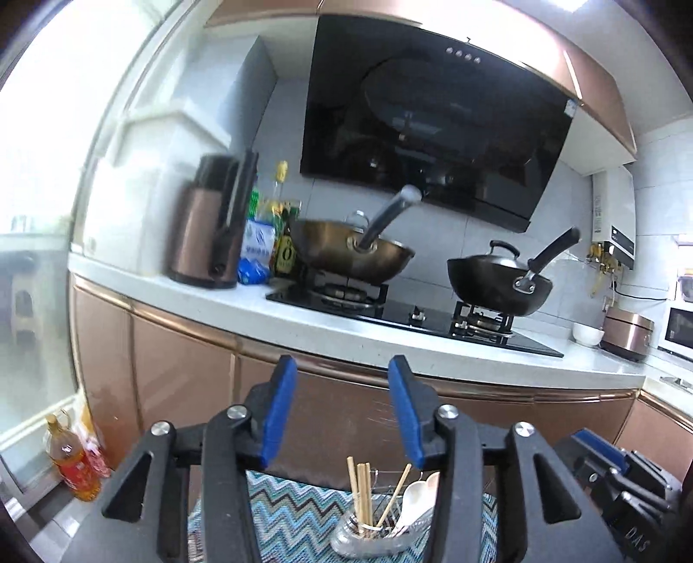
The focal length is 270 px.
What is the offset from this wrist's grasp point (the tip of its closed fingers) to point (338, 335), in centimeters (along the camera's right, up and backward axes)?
(-0.6, -2.9, -25.5)

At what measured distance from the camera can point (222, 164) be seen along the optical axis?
0.423 m

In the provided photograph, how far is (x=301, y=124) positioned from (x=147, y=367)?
97.4 centimetres

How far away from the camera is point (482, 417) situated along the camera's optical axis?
40.1 centimetres

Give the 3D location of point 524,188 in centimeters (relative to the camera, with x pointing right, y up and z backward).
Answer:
(64.9, 37.0, -73.7)

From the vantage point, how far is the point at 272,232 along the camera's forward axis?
2.194ft

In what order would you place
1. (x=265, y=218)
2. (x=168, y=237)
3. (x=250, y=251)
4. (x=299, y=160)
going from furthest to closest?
(x=299, y=160)
(x=265, y=218)
(x=250, y=251)
(x=168, y=237)

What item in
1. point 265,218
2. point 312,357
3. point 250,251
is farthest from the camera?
point 265,218

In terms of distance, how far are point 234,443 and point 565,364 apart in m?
0.635

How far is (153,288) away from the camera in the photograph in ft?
1.285

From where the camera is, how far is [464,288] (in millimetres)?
638

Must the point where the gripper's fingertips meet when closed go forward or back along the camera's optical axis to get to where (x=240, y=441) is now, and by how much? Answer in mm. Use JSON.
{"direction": "back", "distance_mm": 63}

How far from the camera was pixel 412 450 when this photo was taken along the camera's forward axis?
73mm

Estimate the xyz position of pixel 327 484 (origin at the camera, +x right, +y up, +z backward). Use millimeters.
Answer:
(-31, -388, -433)

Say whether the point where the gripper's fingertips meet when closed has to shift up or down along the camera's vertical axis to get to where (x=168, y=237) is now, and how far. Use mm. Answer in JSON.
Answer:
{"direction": "up", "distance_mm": 145}

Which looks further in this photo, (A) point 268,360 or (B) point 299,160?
(B) point 299,160

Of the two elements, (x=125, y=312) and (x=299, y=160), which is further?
(x=299, y=160)

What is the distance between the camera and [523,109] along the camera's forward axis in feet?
1.698

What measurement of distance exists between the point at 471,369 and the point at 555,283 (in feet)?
3.084

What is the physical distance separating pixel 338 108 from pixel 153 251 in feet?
2.139

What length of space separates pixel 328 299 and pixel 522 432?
1.823 feet

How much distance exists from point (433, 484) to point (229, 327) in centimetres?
39.2

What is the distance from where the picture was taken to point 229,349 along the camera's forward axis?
1.319 feet

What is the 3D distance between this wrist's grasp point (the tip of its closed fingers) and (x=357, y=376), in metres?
0.283

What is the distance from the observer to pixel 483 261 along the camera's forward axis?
55.5 centimetres

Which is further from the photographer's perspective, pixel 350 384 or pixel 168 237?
pixel 168 237

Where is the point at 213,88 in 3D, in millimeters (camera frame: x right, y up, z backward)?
(-408, 640, -583)
